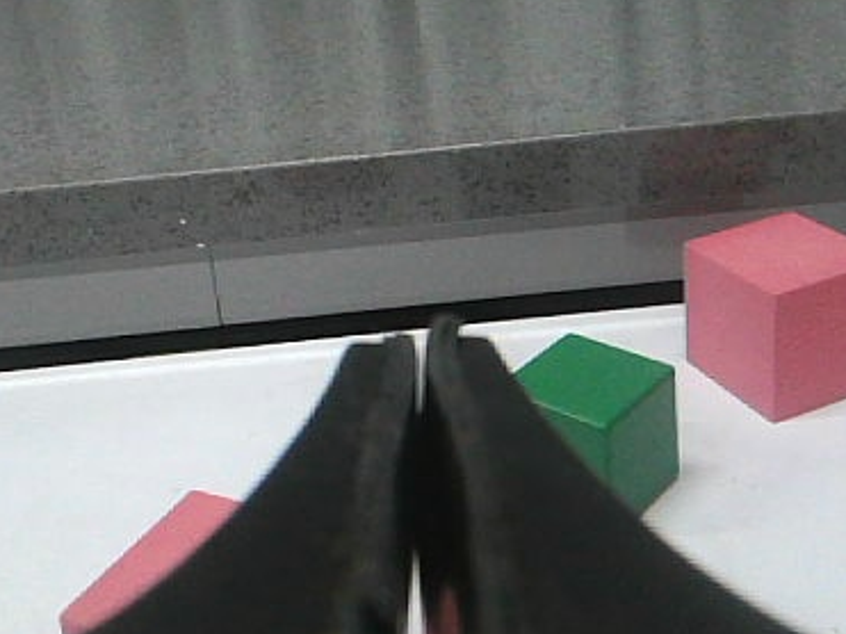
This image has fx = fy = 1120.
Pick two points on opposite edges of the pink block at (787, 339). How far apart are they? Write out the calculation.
Real span ≈ 8.8 cm
Edges: (787, 213), (787, 416)
Span in pixels = 416 − 213 = 203 px
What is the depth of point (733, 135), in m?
0.52
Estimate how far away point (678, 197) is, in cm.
53.4
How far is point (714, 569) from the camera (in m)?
0.39
